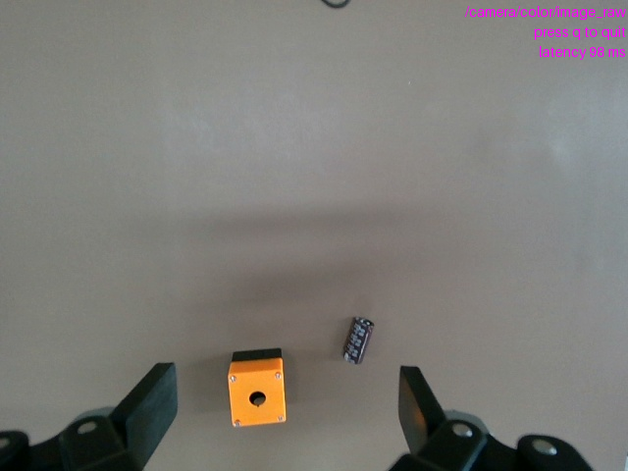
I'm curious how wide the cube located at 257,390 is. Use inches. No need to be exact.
It's about 3 inches across.

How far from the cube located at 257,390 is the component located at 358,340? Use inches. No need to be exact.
About 6 inches, straight-line.

